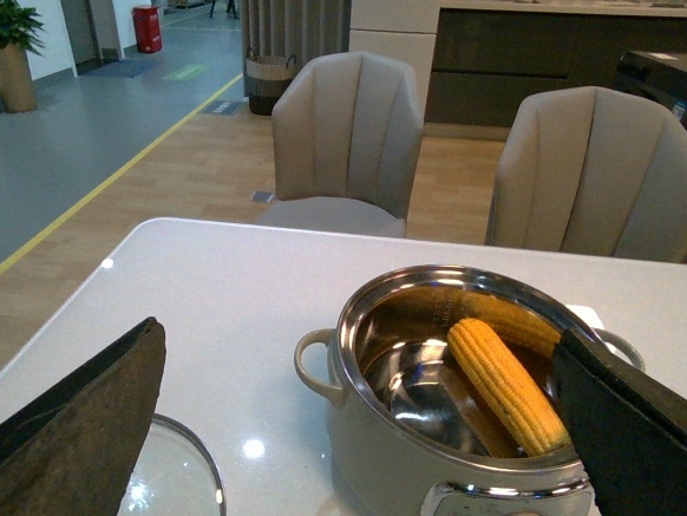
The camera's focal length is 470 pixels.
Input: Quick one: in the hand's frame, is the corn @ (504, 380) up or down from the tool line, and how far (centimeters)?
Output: Down by 25.9 cm.
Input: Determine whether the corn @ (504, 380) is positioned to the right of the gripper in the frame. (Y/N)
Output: Y.
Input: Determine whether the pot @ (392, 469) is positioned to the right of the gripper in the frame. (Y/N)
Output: Y.
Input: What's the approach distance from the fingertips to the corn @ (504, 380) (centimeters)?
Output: 23.2 cm.
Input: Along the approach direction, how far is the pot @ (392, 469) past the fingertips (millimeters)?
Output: 140 mm.
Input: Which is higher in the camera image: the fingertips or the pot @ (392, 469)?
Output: The fingertips.
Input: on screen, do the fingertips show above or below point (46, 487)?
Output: Above.
